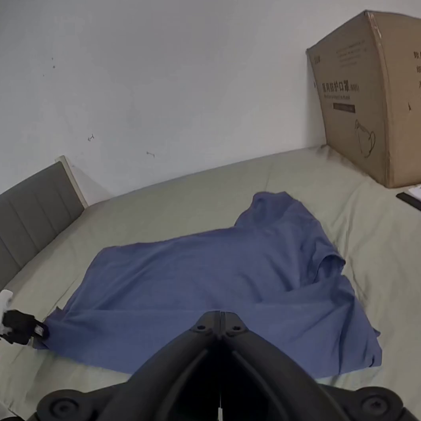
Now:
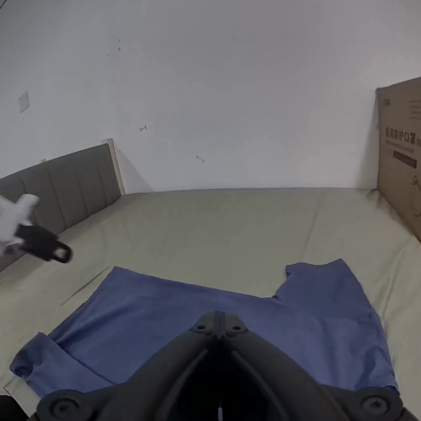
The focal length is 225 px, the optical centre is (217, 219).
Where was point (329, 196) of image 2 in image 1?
[280, 160]
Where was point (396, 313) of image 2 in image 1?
[360, 245]
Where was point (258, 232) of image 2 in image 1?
[215, 206]
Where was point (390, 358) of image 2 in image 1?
[360, 288]
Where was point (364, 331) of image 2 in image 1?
[329, 268]
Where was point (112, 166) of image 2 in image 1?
[69, 182]
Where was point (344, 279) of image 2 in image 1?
[301, 227]
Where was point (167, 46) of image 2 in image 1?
[98, 54]
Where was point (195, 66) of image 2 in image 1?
[128, 66]
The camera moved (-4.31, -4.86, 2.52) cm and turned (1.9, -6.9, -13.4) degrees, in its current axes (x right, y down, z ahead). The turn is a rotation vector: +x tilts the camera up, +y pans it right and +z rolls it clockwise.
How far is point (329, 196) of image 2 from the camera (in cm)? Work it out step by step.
In image 1: (280, 160)
Lens distortion: too large to triangulate
Estimated depth: about 91.2 cm
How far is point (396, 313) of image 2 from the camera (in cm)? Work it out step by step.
In image 1: (360, 245)
Lens distortion: too large to triangulate
Estimated depth: about 31.9 cm
